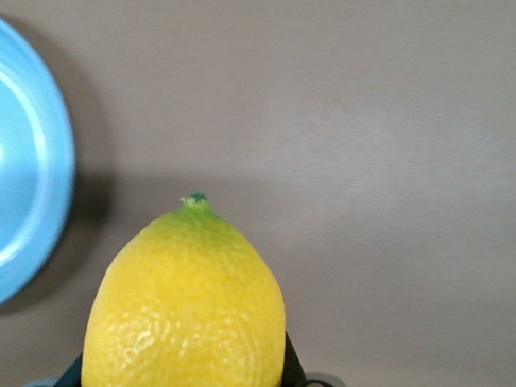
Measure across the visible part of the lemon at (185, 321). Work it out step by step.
Physical size ≈ 5.6 cm
Edge pixels: (88, 321), (285, 321)
Size in pixels = 285 - 88 = 197 px
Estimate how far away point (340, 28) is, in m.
0.245
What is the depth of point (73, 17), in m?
0.254
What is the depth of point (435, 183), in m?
0.246
